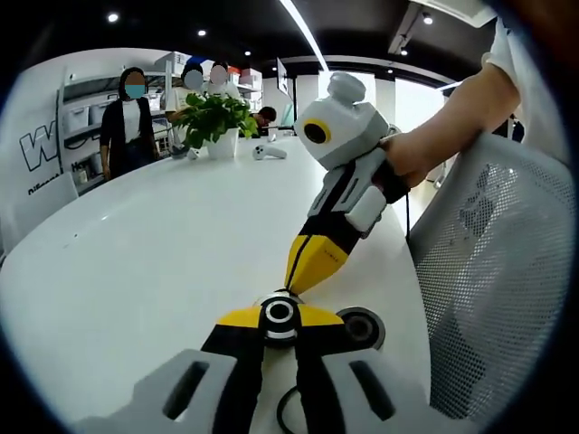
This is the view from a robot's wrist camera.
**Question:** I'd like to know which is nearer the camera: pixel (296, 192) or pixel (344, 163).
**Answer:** pixel (344, 163)

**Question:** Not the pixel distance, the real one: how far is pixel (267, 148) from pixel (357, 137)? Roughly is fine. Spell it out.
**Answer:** fifty-nine centimetres

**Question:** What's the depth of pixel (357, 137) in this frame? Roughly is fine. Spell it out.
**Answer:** fourteen centimetres

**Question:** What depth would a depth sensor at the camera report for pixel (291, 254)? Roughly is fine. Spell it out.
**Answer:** sixteen centimetres

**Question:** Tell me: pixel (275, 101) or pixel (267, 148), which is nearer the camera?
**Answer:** pixel (267, 148)

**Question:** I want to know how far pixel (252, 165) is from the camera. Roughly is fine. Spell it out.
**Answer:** sixty-one centimetres

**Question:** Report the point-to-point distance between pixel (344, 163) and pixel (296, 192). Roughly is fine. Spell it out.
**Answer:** twenty centimetres

